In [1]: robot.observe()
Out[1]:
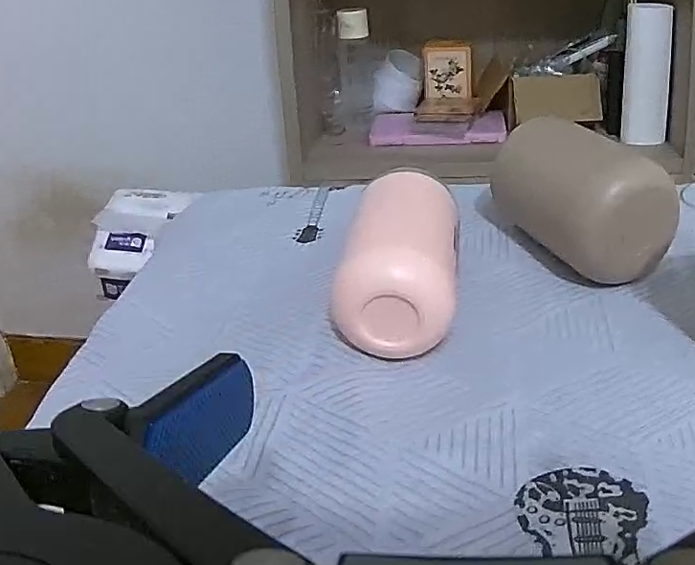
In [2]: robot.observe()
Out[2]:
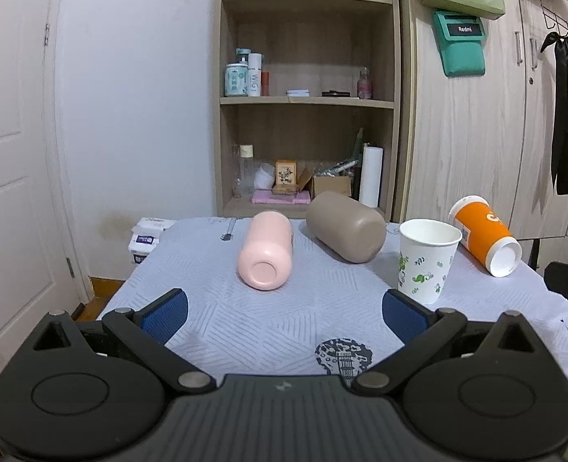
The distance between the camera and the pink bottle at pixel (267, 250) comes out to 33 cm.
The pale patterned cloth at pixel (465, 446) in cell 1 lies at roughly 29 cm from the camera.
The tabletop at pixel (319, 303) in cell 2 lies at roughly 32 cm from the camera.
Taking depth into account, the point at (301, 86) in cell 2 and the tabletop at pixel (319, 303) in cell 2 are 87 cm apart.
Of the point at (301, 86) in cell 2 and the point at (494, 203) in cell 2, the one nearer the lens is the point at (494, 203) in cell 2.
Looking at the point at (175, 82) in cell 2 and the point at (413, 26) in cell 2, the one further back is the point at (175, 82) in cell 2.
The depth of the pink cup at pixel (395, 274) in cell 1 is 33 cm.
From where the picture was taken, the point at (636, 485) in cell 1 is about 26 cm away.
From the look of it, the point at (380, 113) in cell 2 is 85 cm from the camera.
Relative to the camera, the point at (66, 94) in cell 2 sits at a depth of 102 cm.
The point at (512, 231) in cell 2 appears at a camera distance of 79 cm.
